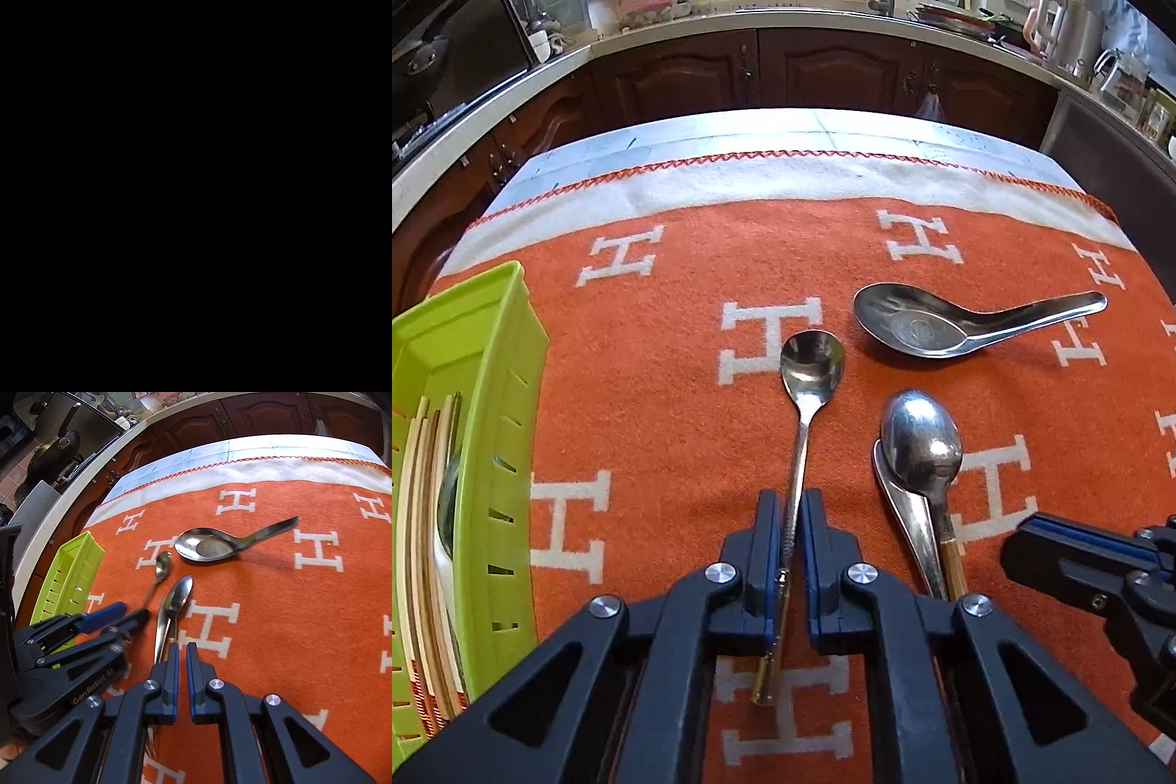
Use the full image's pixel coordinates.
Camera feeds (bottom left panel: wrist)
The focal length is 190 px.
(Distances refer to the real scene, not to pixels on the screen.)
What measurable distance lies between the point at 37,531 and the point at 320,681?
60.2 centimetres

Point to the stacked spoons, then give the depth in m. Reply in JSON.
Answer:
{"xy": [173, 609], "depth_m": 0.158}

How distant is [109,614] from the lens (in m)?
0.159

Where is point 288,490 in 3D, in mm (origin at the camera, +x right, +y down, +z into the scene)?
(109, -115, 175)

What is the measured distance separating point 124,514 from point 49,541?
0.243 meters

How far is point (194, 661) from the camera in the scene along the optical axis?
3.77 inches

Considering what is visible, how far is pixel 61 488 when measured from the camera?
418mm

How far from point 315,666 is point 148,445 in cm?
92.2

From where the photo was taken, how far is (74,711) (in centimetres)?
4.8

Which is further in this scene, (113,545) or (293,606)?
(113,545)

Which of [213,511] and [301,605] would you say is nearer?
[301,605]

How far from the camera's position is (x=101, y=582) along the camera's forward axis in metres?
0.238

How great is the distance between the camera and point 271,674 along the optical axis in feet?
0.364

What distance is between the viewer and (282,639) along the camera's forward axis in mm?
119

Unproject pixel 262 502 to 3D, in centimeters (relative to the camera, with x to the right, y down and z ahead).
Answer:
(7.5, -9.5, 18.0)

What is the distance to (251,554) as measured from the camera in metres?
0.159

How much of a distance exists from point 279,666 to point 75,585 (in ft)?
0.842

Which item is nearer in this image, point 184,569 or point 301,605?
point 301,605
